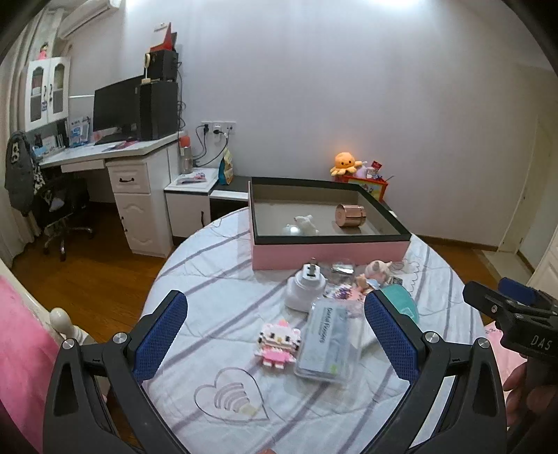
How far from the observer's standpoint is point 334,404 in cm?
15.2

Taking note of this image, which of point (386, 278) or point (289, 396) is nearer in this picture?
point (289, 396)

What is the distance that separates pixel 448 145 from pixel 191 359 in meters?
2.02

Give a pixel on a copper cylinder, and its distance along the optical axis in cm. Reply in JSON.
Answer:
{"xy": [349, 215], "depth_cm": 40.1}

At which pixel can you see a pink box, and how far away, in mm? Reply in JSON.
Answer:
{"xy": [328, 252], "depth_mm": 310}

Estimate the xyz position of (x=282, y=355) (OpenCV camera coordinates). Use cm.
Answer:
(0.8, 12.4, 18.6)

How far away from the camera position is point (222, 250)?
0.34 m

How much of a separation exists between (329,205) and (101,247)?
64.29 inches

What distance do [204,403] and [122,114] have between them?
5.500 ft

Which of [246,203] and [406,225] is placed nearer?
[246,203]

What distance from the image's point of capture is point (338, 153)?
1.38 m

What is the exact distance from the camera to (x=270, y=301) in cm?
26.4

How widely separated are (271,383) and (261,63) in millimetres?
1508

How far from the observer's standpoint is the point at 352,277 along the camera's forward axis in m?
0.30

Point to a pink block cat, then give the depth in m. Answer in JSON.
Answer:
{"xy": [278, 344], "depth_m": 0.194}

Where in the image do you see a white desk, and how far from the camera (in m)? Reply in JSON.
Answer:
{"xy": [105, 154], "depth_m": 0.866}

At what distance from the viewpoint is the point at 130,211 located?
3.516 feet

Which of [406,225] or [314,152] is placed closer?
[314,152]

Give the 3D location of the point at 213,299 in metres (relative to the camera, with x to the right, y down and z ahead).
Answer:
(-0.076, 0.088, 0.255)

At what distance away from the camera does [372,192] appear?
1.29m

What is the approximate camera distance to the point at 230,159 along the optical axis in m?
1.33

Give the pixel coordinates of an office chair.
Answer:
[59, 206]

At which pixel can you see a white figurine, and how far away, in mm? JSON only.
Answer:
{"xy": [307, 224], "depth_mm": 336}
